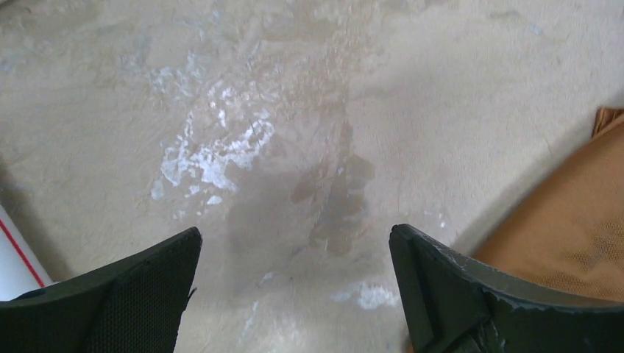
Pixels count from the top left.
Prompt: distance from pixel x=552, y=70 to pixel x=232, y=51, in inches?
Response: 7.1in

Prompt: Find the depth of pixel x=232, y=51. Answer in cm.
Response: 17.6cm

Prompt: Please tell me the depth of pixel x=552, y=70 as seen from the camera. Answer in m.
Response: 0.178m

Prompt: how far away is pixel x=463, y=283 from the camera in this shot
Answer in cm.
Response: 8.6cm

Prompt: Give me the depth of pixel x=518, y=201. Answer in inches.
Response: 7.1in

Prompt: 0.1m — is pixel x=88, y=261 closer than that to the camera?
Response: No

